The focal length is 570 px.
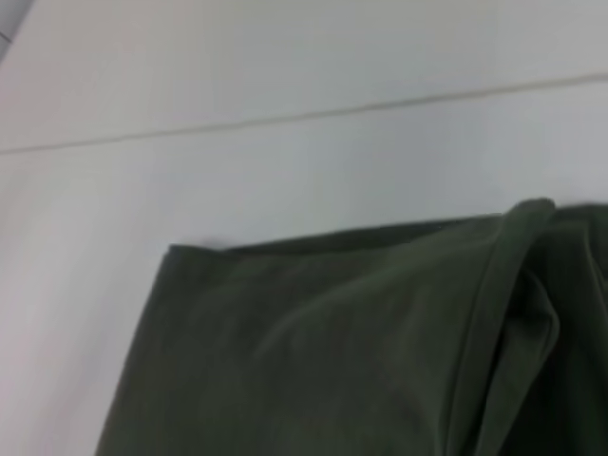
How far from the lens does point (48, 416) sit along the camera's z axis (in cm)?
39.7

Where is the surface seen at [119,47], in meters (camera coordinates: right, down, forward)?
(-0.195, -0.188, 0.594)

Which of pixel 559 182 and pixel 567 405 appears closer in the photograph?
pixel 567 405

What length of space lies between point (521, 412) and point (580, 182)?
0.378 ft

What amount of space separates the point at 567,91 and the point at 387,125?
0.341ft

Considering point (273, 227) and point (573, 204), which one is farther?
point (273, 227)

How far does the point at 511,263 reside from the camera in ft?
0.911

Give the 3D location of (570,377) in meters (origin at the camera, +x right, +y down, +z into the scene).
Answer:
(0.111, 0.063, 0.247)

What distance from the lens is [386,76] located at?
1.263 feet

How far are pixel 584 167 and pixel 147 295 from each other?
0.284 metres

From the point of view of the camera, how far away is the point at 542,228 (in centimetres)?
28.1

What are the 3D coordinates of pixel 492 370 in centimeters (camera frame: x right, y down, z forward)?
(8.3, 6.4, 26.4)

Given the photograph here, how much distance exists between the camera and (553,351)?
0.254 metres

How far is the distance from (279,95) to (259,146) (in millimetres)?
45

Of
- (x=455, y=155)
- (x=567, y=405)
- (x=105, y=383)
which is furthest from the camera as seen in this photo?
(x=105, y=383)

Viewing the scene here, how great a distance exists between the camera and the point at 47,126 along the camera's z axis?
59.2 cm

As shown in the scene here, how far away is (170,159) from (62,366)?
17.4cm

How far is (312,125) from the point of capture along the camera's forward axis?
398mm

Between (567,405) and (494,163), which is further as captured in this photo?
(494,163)

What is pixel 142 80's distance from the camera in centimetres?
54.1

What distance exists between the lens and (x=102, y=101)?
0.561 meters

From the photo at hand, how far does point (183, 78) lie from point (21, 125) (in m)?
0.231

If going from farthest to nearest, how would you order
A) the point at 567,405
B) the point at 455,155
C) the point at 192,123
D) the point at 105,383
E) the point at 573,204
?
the point at 192,123, the point at 105,383, the point at 455,155, the point at 573,204, the point at 567,405
